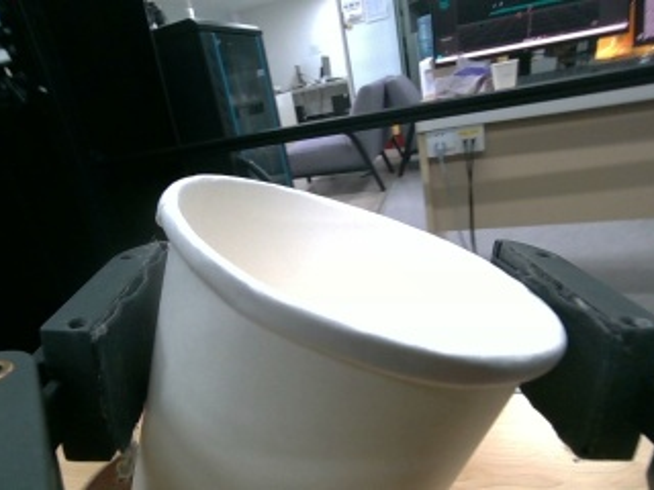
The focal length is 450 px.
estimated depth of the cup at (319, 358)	5.1 cm
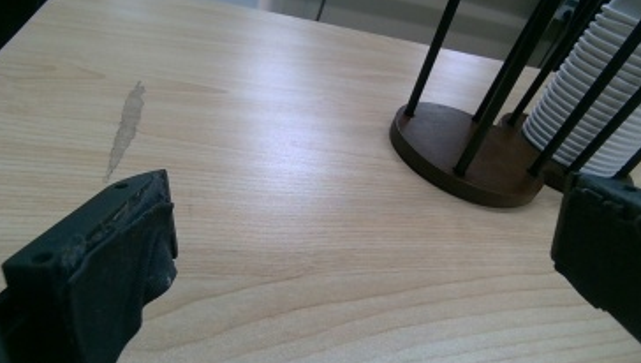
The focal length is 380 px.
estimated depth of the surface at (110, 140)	18.6 cm
